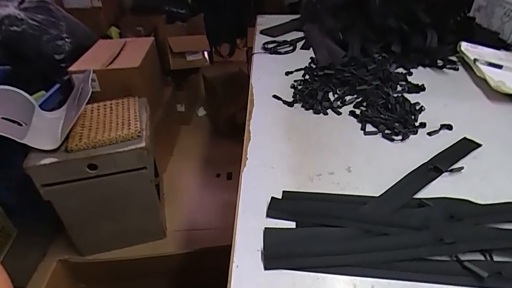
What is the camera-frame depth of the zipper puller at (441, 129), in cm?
57.9
